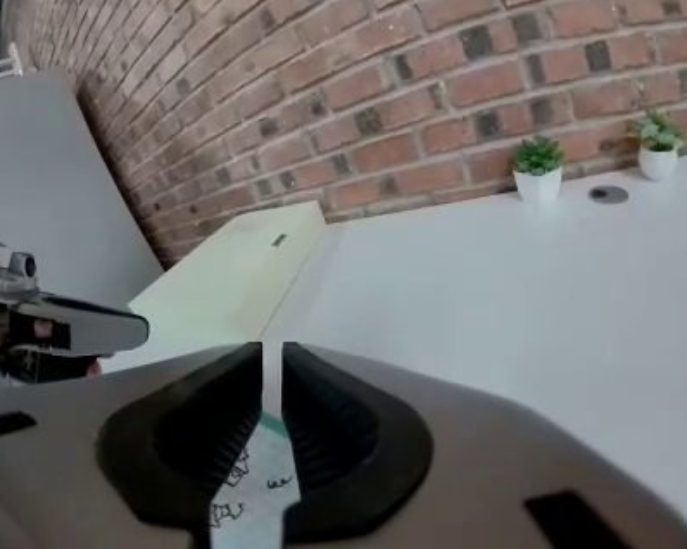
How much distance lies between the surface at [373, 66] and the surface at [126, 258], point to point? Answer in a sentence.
Between the surface at [373, 66] and the surface at [126, 258], the distance is 87.1 cm.
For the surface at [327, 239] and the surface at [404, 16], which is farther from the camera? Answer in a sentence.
Between the surface at [327, 239] and the surface at [404, 16], the more distant from the lens is the surface at [327, 239].
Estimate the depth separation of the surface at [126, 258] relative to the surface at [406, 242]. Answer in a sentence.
Relative to the surface at [406, 242], the surface at [126, 258] is further back by 26.9 cm.
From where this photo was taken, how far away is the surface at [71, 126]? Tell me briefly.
The depth of the surface at [71, 126] is 42.7 cm.
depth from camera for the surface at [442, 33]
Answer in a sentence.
Seen from the camera, the surface at [442, 33] lies at a depth of 27.6 cm.
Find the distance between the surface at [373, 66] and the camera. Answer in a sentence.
Along the camera's viewing axis, the surface at [373, 66] is 32.7 cm out.
